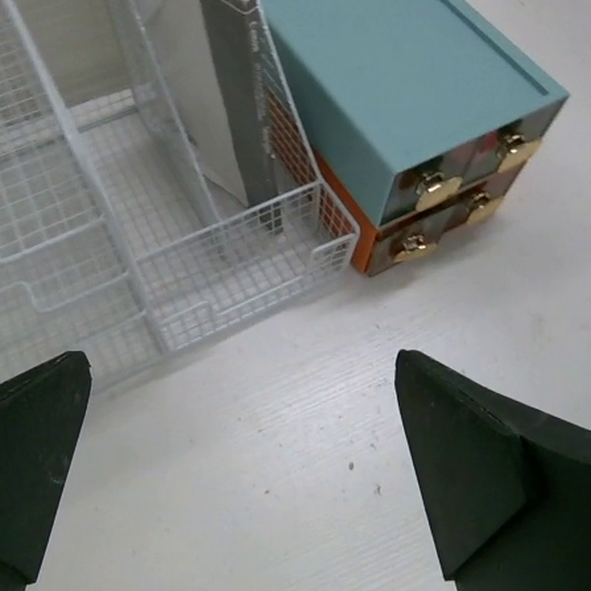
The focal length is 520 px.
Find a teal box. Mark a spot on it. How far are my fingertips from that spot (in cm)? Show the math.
Where the fingertips would meet: at (237, 362), depth ~ 14.9 cm
Teal box: at (420, 103), depth ~ 38.9 cm
Ahead = object depth - fingertip depth = 38.9 - 14.9 = 24.0 cm
Right of the fingertips ~ 12.9 cm
Down from the fingertips ~ -17.0 cm
Total distance = sqrt(ahead**2 + right**2 + down**2) = sqrt(24.0**2 + 12.9**2 + (-17.0)**2) = 32.1 cm
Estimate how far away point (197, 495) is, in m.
0.407
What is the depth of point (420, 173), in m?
0.377
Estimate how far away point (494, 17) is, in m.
0.653
